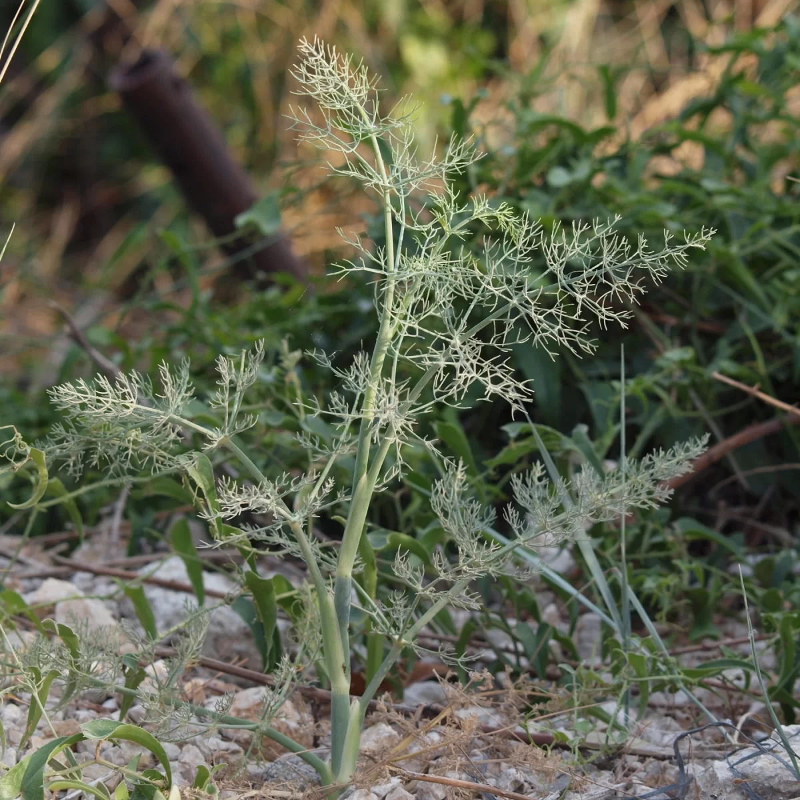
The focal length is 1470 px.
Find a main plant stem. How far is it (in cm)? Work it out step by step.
Location: (359, 500)
Opposite edges: (335, 773), (364, 111)
Span in pixels = sqrt((364 - 335)^2 + (773 - 111)^2) = 663 px
Physical span ≈ 33.0 cm
Distance = focal length * physical span / span in pixels = 1470 * 33.0 / 663 = 73.2 cm
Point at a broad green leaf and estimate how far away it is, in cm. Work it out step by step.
Location: (265, 615)
Opposite edges: (256, 573), (273, 668)
Span in pixels = sqrt((273 - 256)^2 + (668 - 573)^2) = 97 px
Physical span ≈ 5.5 cm
Distance = focal length * physical span / span in pixels = 1470 * 5.5 / 97 = 83.4 cm
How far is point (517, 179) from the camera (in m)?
1.210
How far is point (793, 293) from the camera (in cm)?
111.4
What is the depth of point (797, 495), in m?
1.110
